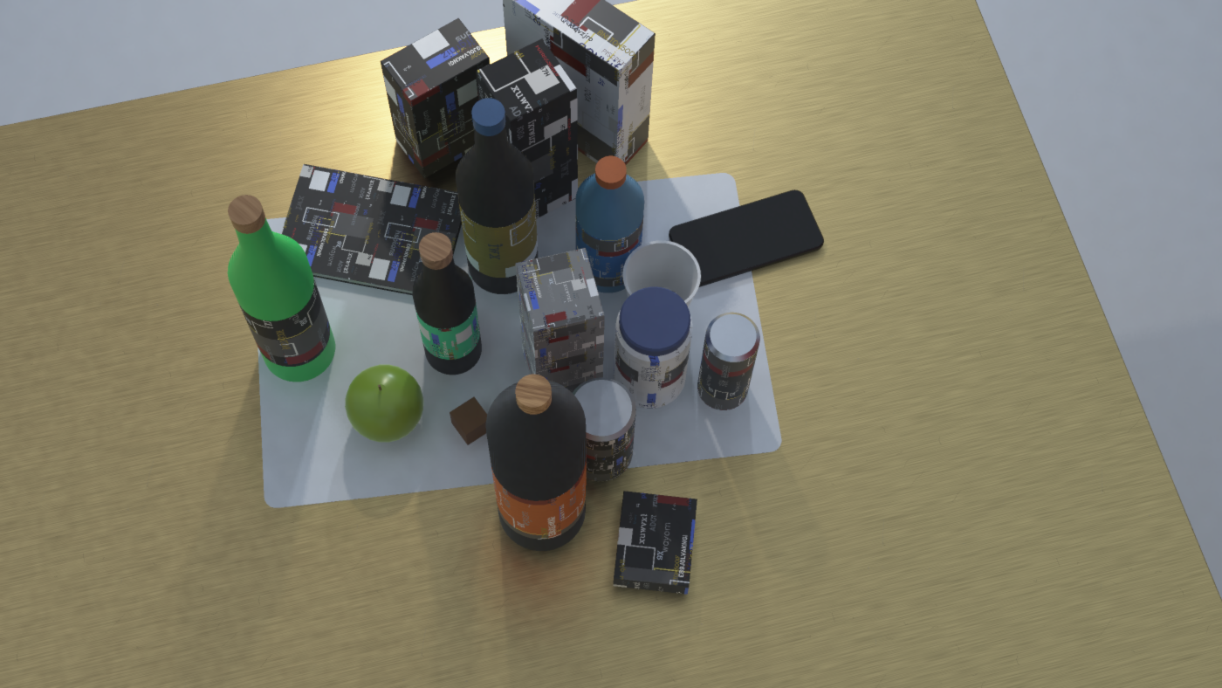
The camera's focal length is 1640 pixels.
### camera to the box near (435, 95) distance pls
About 168 cm

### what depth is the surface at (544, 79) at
About 160 cm

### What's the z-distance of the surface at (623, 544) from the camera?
About 161 cm

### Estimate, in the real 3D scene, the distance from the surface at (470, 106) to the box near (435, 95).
About 7 cm

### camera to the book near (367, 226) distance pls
About 176 cm

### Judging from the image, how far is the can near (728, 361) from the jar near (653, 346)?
About 7 cm

